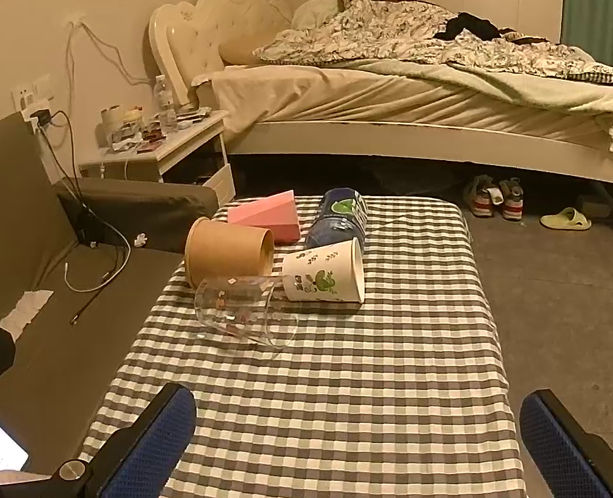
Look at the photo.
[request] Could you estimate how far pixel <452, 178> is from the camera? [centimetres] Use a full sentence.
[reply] The camera sees pixel <452, 178> at a depth of 165.1 centimetres.
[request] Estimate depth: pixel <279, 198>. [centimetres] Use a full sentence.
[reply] Pixel <279, 198> sits 53.6 centimetres from the camera.
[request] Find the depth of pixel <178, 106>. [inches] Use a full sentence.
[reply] In this image, the depth of pixel <178, 106> is roughly 60.4 inches.
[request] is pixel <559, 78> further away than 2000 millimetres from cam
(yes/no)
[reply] No.
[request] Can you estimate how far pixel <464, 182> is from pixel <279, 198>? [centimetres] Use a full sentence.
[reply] Between pixel <279, 198> and pixel <464, 182>, the distance is 134.2 centimetres.
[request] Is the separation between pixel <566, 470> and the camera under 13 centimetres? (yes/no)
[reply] Yes.
